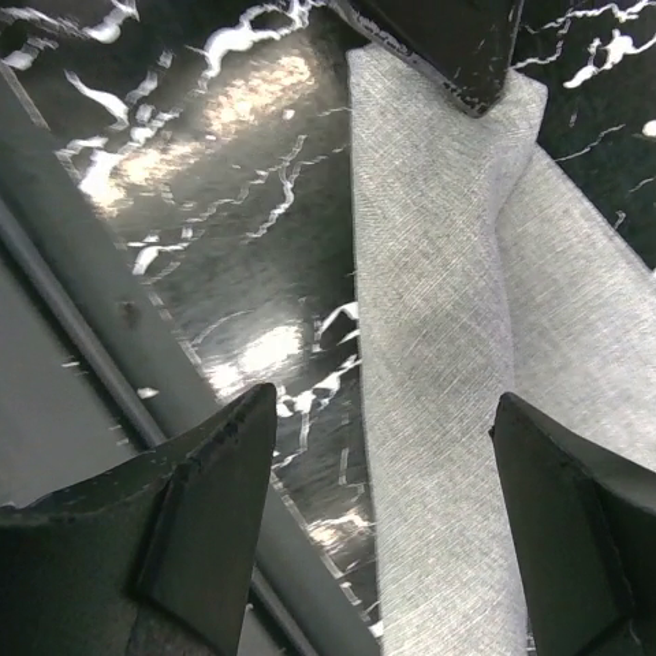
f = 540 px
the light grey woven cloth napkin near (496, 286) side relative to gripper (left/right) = Right
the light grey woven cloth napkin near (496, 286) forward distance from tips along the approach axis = 4.2 cm
